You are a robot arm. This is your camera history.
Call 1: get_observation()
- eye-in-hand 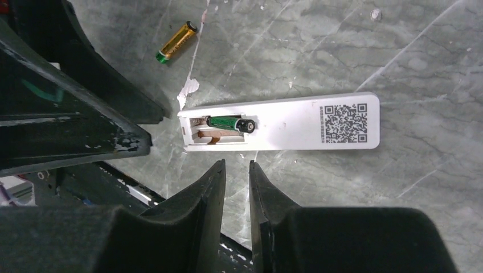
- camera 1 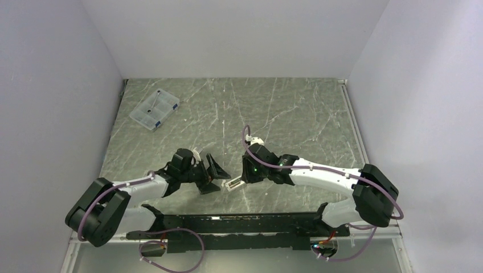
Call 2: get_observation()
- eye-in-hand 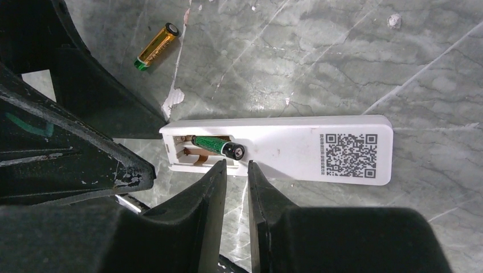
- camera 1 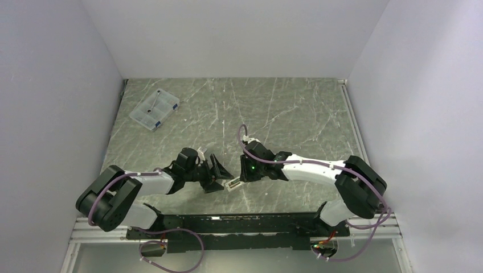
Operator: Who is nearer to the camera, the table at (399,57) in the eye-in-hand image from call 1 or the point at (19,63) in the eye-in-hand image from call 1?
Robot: point at (19,63) in the eye-in-hand image from call 1
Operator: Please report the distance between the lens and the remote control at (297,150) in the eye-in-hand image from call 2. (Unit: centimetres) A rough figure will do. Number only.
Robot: 14
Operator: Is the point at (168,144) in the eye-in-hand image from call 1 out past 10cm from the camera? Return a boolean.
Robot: True
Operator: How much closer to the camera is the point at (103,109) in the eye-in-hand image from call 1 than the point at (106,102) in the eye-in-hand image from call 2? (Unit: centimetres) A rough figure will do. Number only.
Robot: 5
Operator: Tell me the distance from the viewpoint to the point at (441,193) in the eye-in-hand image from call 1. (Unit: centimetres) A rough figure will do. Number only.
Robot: 17
